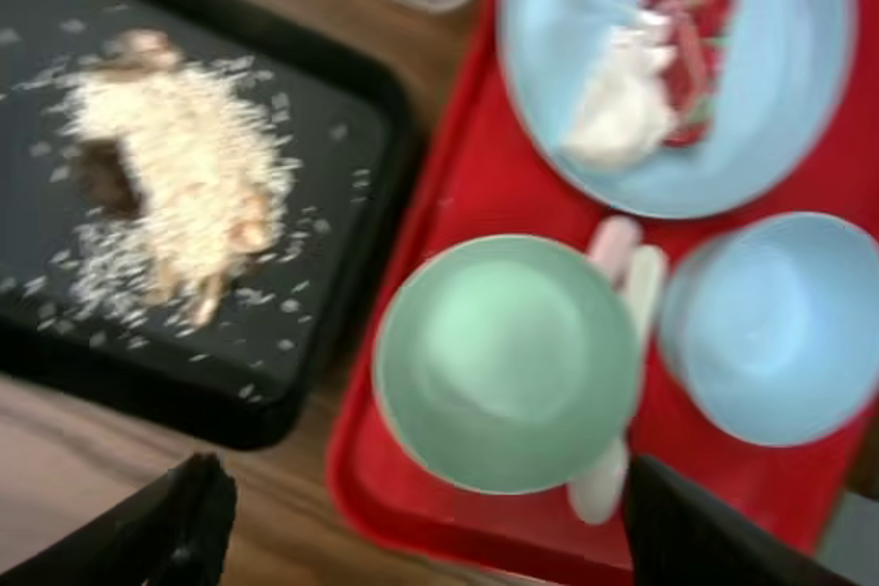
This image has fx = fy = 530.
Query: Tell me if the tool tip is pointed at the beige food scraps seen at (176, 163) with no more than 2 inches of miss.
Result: No
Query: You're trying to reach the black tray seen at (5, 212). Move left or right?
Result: Left
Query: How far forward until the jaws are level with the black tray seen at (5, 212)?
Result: Roughly 170 millimeters
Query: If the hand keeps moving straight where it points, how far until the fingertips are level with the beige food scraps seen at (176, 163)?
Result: Roughly 181 millimeters
